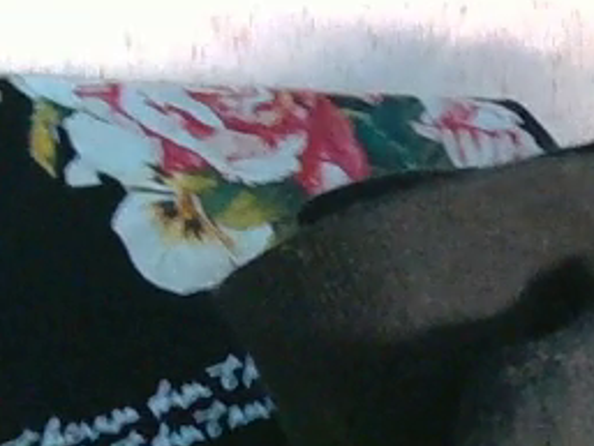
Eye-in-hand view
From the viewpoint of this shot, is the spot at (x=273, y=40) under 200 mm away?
Nope.

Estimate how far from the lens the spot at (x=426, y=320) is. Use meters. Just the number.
0.09

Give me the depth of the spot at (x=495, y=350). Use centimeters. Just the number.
9

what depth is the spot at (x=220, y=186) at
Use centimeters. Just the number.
25

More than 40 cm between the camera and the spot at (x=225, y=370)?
Nope.

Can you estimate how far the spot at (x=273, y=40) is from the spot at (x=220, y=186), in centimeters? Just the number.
10

